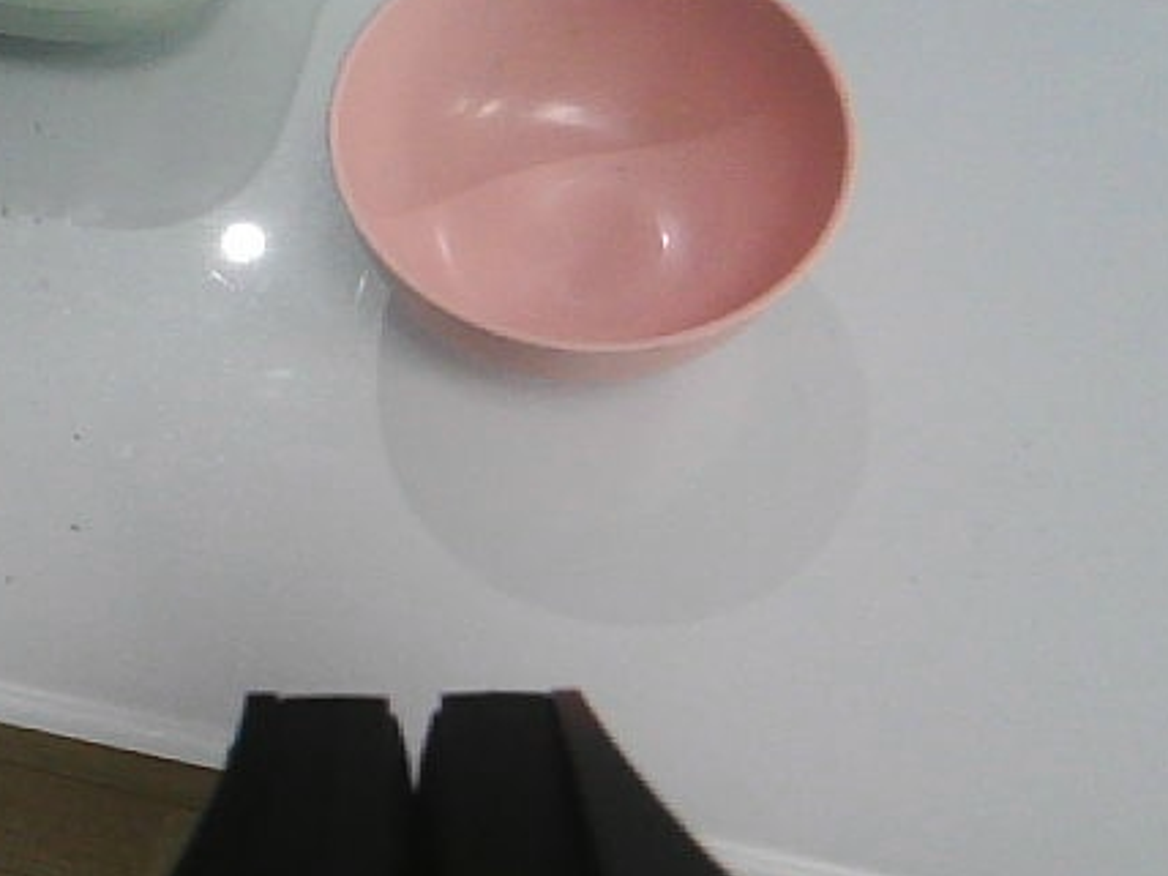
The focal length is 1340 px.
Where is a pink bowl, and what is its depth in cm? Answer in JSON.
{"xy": [596, 132], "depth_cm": 40.2}
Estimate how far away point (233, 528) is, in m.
0.367
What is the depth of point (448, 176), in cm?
39.2
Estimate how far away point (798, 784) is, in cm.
33.5
